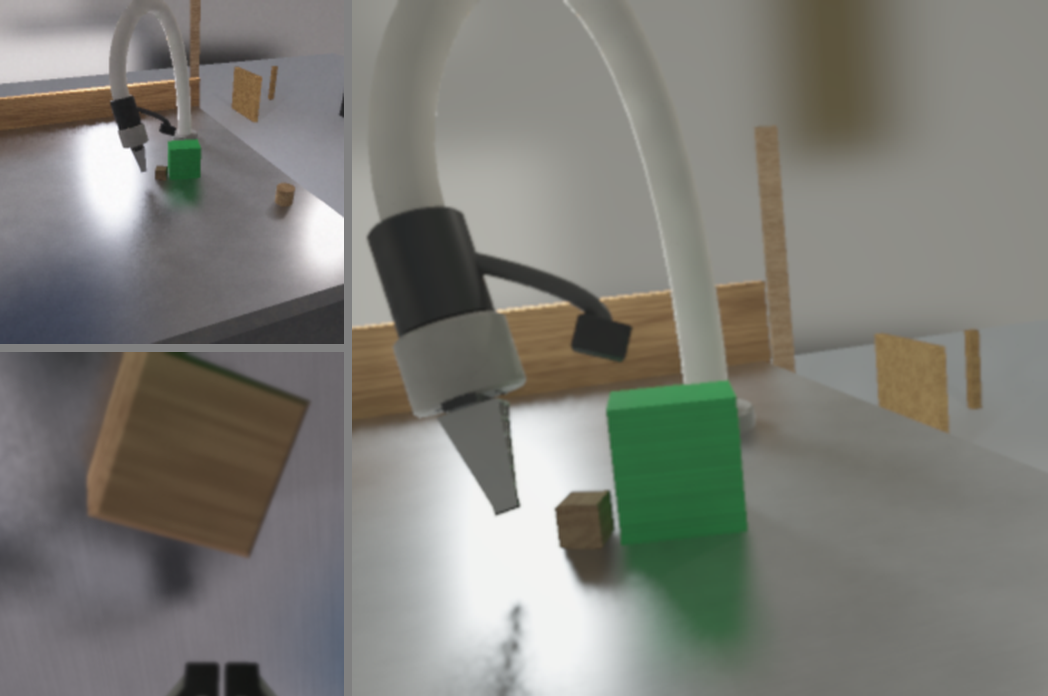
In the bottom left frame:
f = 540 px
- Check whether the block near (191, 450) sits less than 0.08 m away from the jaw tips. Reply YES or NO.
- YES
